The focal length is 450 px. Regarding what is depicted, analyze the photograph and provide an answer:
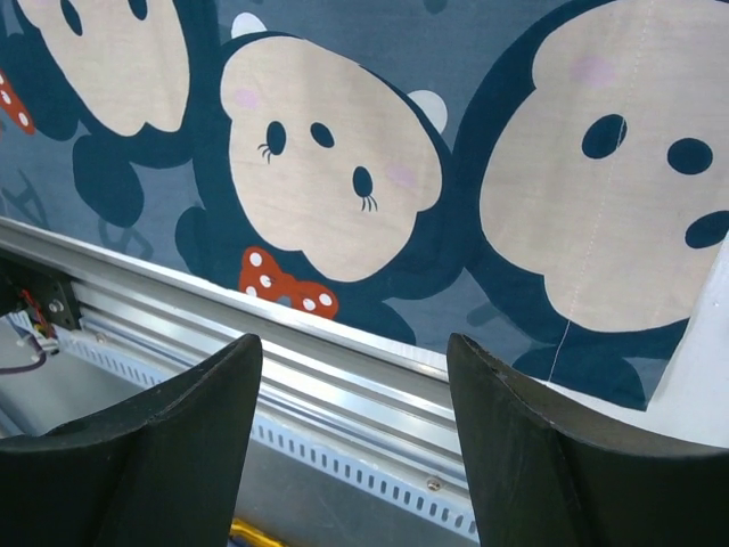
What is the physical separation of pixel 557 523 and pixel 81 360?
1.840 feet

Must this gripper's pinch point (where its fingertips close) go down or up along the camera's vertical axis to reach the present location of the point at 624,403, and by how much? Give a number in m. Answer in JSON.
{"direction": "down", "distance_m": 0.047}

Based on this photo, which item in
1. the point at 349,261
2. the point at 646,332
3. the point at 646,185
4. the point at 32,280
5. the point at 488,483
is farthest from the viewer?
the point at 32,280

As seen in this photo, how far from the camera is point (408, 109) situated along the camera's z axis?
21.1 cm

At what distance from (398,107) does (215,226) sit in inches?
6.16

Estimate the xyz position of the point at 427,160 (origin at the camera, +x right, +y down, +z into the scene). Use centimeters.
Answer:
(3.1, -5.7, 21.9)

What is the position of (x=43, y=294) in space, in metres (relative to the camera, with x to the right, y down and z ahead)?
(-0.324, 0.017, 0.446)

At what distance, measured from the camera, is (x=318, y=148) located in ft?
0.79

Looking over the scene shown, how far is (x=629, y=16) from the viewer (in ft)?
0.52

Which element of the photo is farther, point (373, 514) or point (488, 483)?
point (373, 514)

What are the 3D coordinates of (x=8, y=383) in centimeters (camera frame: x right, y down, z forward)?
(-51.6, 15.4, 64.0)

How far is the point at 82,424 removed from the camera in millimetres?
75

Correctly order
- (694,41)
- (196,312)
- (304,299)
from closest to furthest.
(694,41) → (304,299) → (196,312)

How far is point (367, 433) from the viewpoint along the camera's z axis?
345 millimetres

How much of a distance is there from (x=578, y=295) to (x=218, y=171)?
219mm

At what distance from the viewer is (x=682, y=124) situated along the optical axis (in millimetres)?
168

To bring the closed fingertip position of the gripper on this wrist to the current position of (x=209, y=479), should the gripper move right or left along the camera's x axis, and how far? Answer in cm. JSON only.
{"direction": "left", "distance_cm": 3.0}

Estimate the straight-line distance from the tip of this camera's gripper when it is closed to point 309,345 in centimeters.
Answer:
18.6

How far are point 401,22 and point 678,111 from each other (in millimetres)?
116

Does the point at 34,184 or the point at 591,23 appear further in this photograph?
the point at 34,184

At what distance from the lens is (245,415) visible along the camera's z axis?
126mm

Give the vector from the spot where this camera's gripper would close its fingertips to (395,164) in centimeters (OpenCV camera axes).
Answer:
(2.0, -7.7, 7.8)

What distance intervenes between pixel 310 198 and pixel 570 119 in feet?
0.46

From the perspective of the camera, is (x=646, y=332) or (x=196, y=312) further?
(x=196, y=312)

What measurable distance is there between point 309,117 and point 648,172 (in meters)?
0.16

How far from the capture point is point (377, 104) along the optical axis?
215mm

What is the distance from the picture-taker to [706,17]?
0.496 ft
